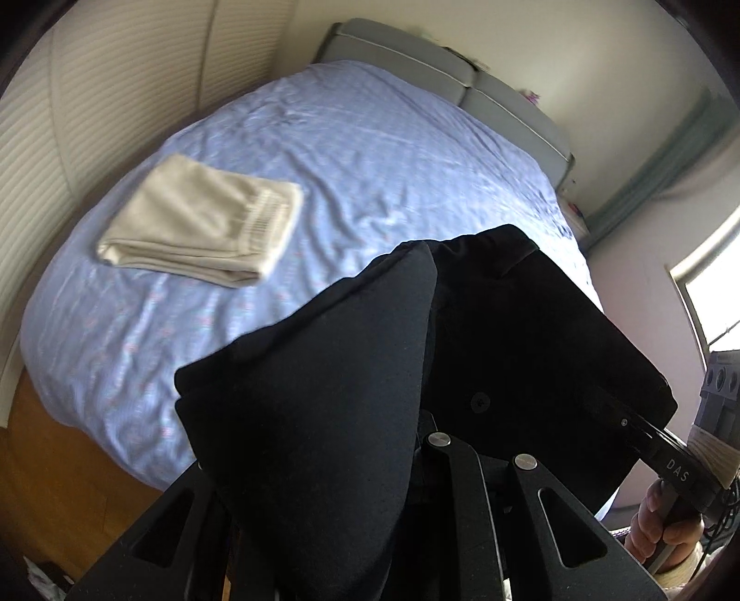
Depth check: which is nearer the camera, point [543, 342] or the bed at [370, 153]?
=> point [543, 342]
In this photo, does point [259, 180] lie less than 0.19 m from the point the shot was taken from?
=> nope
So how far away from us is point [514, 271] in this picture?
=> roughly 0.183 m
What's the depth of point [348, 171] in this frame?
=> roughly 0.605 m
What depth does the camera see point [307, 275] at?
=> roughly 0.438 m
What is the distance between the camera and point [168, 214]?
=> roughly 0.337 m
